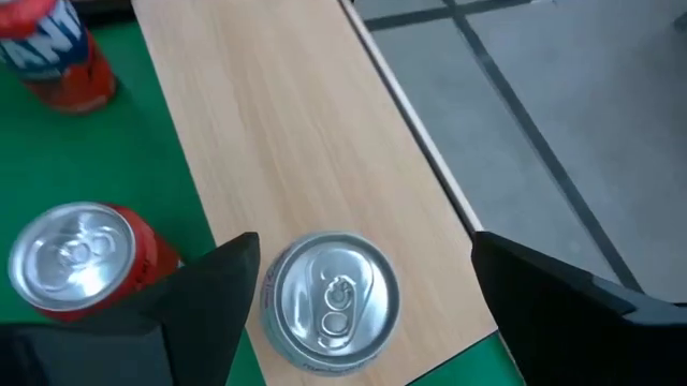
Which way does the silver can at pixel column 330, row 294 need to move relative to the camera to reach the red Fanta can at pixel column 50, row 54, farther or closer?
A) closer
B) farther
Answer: B) farther
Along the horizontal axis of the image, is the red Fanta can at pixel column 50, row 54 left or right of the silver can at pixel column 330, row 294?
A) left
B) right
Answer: A) left
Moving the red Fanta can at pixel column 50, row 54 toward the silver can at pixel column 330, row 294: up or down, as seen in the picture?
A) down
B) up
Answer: A) down
